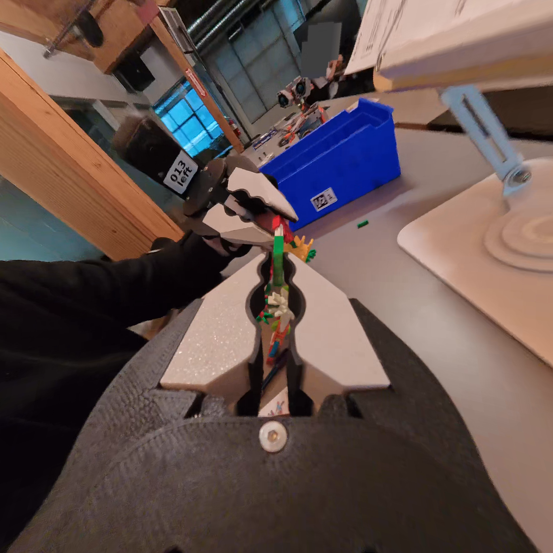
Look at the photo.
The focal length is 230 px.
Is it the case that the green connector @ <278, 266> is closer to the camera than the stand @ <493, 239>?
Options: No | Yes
Yes
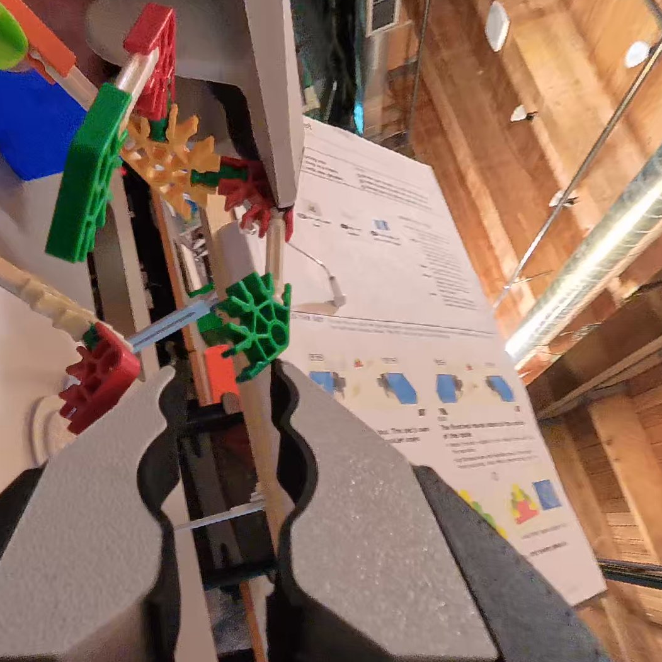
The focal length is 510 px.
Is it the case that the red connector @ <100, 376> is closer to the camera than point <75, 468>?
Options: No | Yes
No
